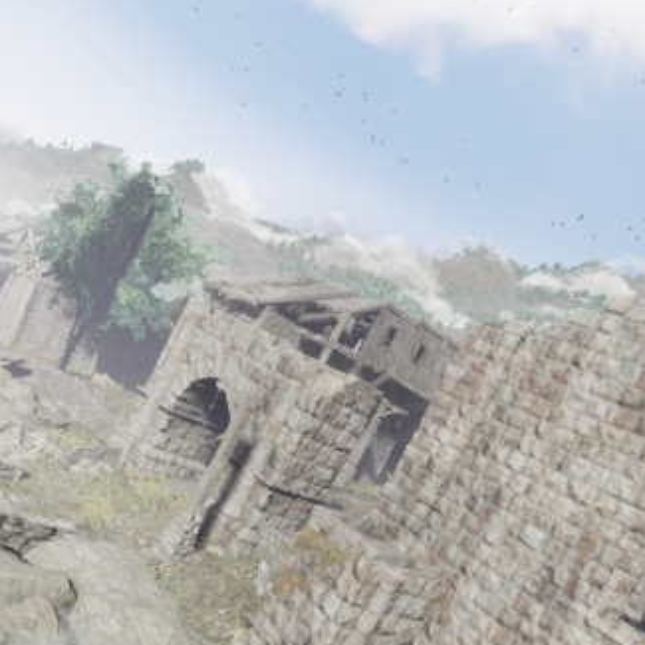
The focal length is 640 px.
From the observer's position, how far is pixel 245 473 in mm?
17836

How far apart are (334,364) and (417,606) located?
20.4 m

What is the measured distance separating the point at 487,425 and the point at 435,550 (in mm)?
3084

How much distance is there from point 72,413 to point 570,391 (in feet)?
64.7

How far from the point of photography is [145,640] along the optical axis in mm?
12206

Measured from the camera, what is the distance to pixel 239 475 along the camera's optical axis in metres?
17.9

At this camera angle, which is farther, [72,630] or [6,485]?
[6,485]

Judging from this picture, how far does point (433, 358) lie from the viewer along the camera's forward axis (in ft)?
106

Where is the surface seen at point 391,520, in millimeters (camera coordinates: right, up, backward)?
(1648, -4815, -14912)

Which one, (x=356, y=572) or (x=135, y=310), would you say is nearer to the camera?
(x=356, y=572)

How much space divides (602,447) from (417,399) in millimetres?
22224

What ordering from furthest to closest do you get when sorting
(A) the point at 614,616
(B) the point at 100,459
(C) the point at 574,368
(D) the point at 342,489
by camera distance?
(D) the point at 342,489
(B) the point at 100,459
(C) the point at 574,368
(A) the point at 614,616

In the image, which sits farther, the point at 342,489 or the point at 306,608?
the point at 342,489

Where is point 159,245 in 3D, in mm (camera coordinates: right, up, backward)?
(-9715, 4309, -37971)

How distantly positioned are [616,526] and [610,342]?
380 cm

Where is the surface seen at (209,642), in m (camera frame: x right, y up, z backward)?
(-2.55, -7.27, -13.24)

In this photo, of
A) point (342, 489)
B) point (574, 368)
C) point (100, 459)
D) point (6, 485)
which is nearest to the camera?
point (574, 368)

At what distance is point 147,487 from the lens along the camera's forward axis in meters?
19.5

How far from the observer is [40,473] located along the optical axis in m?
18.6

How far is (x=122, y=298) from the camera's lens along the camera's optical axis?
37759 mm

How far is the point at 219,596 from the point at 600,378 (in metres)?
9.90

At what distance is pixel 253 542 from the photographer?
17.3 m

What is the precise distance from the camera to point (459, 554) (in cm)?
1384
